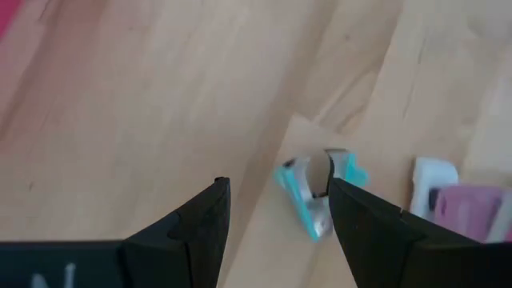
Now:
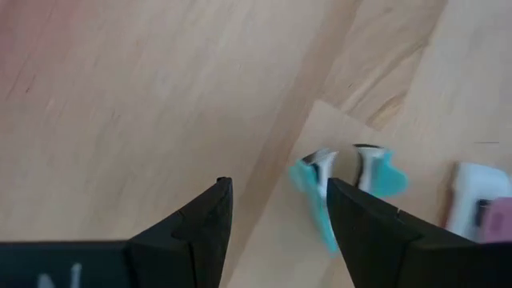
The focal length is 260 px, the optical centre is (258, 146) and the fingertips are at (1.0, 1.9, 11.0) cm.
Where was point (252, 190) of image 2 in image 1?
[244, 193]
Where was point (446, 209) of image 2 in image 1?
[408, 198]
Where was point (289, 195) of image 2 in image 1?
[276, 196]
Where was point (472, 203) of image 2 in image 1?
[426, 192]
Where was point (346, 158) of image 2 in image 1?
[320, 162]
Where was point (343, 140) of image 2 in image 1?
[317, 146]
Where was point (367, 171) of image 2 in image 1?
[337, 172]
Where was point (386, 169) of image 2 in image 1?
[352, 169]
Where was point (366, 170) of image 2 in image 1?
[336, 171]
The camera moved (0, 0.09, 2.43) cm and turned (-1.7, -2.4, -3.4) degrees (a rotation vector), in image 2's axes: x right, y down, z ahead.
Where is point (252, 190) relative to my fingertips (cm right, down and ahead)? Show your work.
In image 1: (244, 193)
Lens distortion: small
With the camera's turn undone = (244, 193) rotated by (1.7, 2.4, 3.4) degrees = (252, 184)
Shift in y = 184 - 190 = -6 px, too small to triangulate
Depth ≈ 11.5 cm
Right of the camera = (x - centre x) * depth / focal length = (252 - 258) * 11.5 / 260 = -0.3 cm
Down from the camera = (y - centre y) * depth / focal length = (190 - 146) * 11.5 / 260 = 1.9 cm
From the fingertips = (right, down, depth) - fingertips = (-0.3, 1.9, 11.5) - (1.0, 1.9, 11.0) = (-1.3, 0.0, 0.5) cm
Between the fingers? yes
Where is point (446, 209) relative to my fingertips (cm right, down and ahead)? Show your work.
In image 1: (408, 198)
Lens distortion: small
With the camera's turn undone = (408, 198) rotated by (1.7, 2.4, 3.4) degrees = (419, 201)
Shift in x = 419 - 446 = -27 px
Pixels from centre = 419 - 258 = 161 px
Depth = (focal length * move right - pixels from centre * move ahead) / shift = (260 * 0 - 161 * 2.43) / (-27) = (0 - 391.23) / (-27) = -391.23 / (-27) = 14.5 cm
Right of the camera ≈ 10.7 cm
Down from the camera ≈ 3.5 cm
From the fingertips = (right, down, depth) - fingertips = (10.7, 3.5, 14.5) - (1.0, 1.9, 11.0) = (9.7, 1.6, 3.5) cm
Between the fingers? no
